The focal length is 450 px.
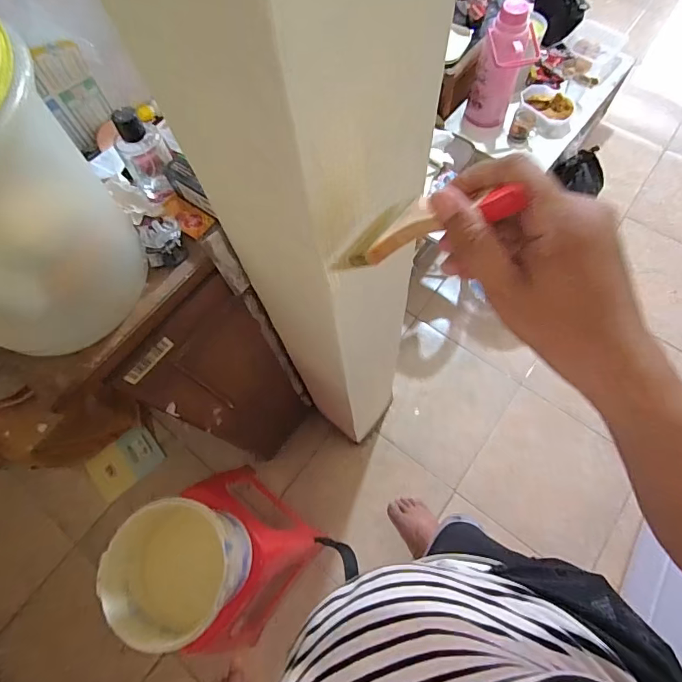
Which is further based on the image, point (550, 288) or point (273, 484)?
point (273, 484)

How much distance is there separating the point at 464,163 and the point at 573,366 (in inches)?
50.91

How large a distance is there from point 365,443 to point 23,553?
1264 millimetres

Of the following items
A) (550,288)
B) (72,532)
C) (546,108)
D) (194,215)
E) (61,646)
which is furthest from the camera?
(72,532)

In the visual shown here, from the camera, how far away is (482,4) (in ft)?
4.36

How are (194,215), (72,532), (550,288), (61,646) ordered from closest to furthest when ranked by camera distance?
(550,288) → (194,215) → (61,646) → (72,532)

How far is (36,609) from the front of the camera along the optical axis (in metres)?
1.29

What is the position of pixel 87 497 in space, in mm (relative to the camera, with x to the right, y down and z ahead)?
(-942, 574, 1706)

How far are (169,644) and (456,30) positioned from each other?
168.1 cm

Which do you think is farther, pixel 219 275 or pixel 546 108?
pixel 546 108

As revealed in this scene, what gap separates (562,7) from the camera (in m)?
1.44

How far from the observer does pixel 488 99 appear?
1.33 metres

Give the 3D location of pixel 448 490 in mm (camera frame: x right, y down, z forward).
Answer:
(306, 422, 1323)

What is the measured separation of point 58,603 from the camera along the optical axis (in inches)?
50.66

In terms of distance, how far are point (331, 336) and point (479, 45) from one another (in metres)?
0.98

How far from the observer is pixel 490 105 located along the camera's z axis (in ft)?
4.39

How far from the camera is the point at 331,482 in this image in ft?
4.49

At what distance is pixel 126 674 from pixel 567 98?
2.12 m

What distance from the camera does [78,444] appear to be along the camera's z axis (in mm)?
1391

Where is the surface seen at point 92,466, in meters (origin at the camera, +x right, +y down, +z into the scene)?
(-0.787, 0.392, 1.449)

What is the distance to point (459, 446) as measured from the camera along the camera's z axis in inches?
55.07

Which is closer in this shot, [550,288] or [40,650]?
[550,288]

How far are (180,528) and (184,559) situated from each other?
0.203 feet
